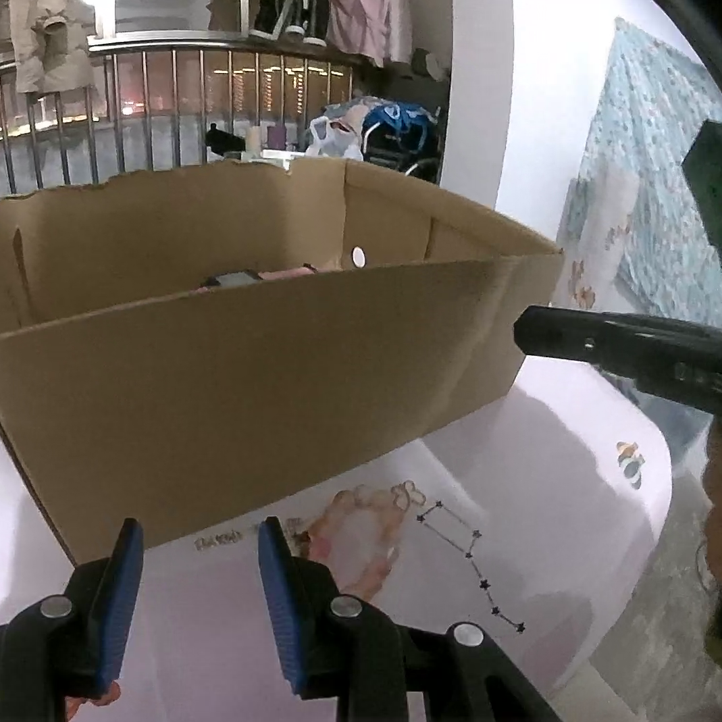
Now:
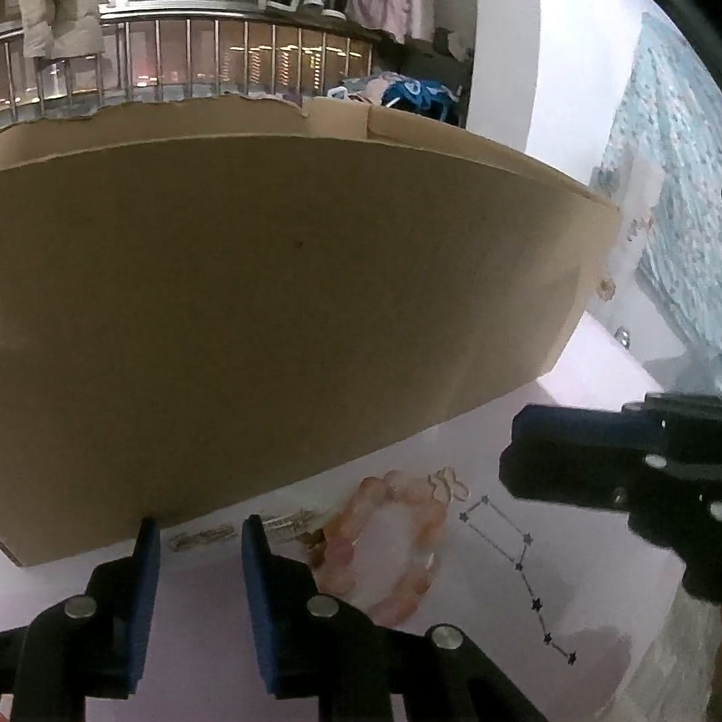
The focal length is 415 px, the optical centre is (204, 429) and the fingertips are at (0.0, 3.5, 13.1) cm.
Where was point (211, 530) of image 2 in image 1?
[224, 535]
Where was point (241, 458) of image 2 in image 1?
[243, 480]
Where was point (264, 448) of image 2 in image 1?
[259, 473]
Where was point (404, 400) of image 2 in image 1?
[372, 433]
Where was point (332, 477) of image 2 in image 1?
[314, 491]
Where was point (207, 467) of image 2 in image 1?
[219, 488]
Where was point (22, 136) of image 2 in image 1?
[44, 205]
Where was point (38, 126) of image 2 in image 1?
[56, 194]
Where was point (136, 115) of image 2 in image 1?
[143, 185]
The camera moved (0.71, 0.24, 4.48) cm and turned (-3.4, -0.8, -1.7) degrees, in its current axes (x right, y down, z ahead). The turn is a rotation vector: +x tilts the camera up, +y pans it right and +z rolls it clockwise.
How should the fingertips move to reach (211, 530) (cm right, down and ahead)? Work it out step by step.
Same point in image 1: (224, 535)
Lens distortion: small
With the camera's turn undone = (224, 535) rotated by (3.4, 0.8, 1.7) degrees = (227, 510)
Parallax in y = 510 - 530 = -20 px
Pixels from centre = 510 - 429 = 81 px
Depth = (focal length * move down - pixels from centre * move ahead) / parallax = (415 * 0.24 - 81 * 4.48) / (-20) = (99.6 - 362.88) / (-20) = -263.28 / (-20) = 13.2 cm
Right of the camera = (x - centre x) * depth / focal length = (211 - 204) * 13.2 / 415 = 0.2 cm
Down from the camera = (y - centre y) * depth / focal length = (530 - 429) * 13.2 / 415 = 3.2 cm
From the fingertips = (right, down, depth) - fingertips = (0.2, 3.2, 13.2) - (0.0, 3.5, 13.1) = (0.2, -0.3, 0.1) cm
Between the fingers? yes
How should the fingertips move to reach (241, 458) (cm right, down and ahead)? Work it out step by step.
Same point in image 1: (243, 480)
Lens distortion: small
With the camera's turn undone = (243, 480) rotated by (3.4, 0.8, 1.7) degrees = (247, 456)
Parallax in x = 247 - 241 = 6 px, too small to triangulate
Depth ≈ 11.4 cm
Right of the camera = (x - centre x) * depth / focal length = (241 - 204) * 11.4 / 415 = 1.0 cm
Down from the camera = (y - centre y) * depth / focal length = (458 - 429) * 11.4 / 415 = 0.8 cm
From the fingertips = (right, down, depth) - fingertips = (1.0, 0.8, 11.4) - (0.0, 3.5, 13.1) = (1.0, -2.7, -1.7) cm
Between the fingers? no
